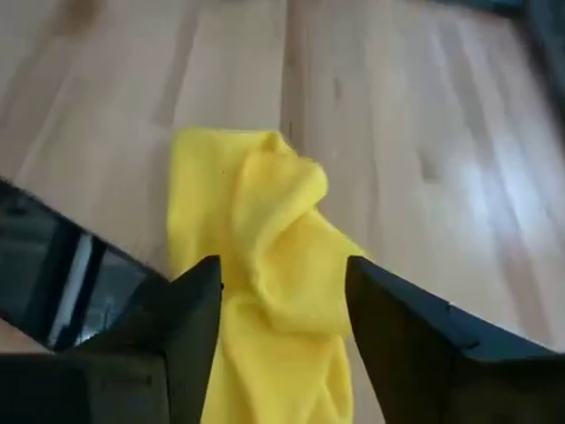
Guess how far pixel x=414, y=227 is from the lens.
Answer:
Relative to the camera, pixel x=414, y=227 sits at a depth of 33.4 cm.
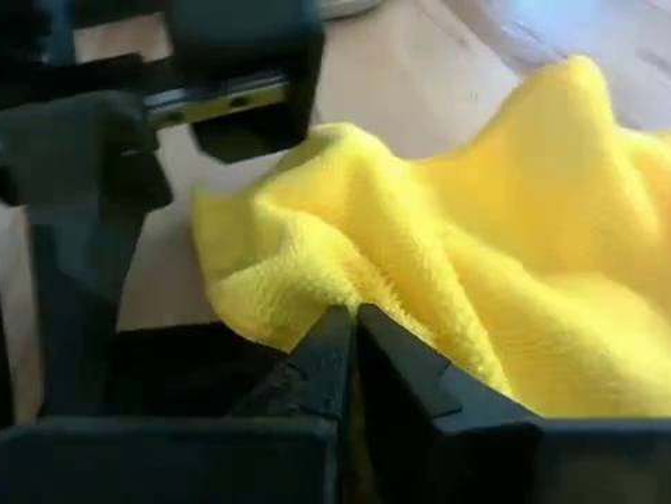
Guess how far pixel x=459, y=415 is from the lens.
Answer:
Relative to the camera, pixel x=459, y=415 sits at a depth of 6.0 cm.
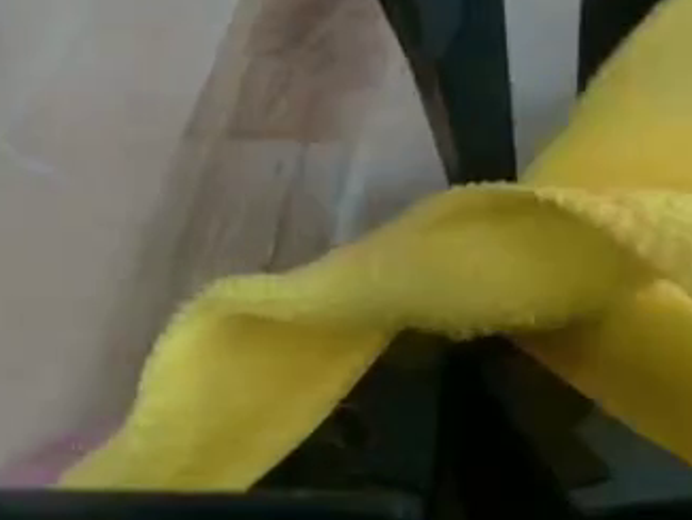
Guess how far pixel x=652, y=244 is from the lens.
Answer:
Relative to the camera, pixel x=652, y=244 sits at a depth of 7.4 cm.
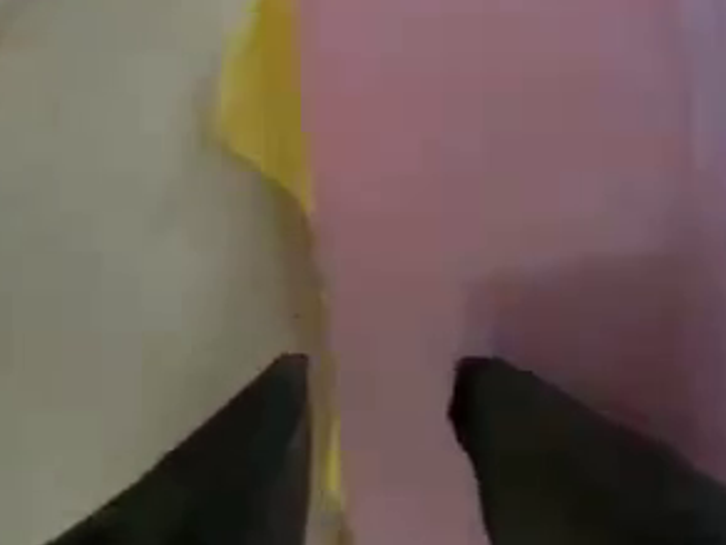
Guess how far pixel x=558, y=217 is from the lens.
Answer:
Relative to the camera, pixel x=558, y=217 sits at a depth of 9.7 cm.
